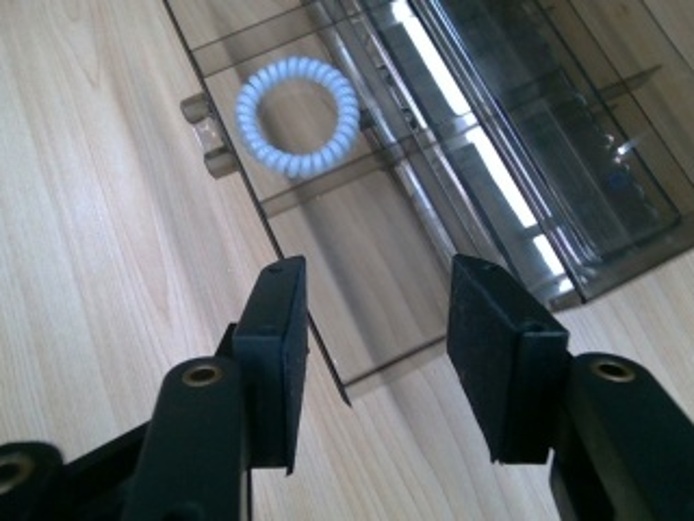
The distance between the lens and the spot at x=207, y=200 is 25.9 cm.
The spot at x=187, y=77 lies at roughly 27.7 cm from the camera.
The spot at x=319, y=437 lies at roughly 23.4 cm from the camera.
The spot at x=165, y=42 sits 28.2 cm from the camera.
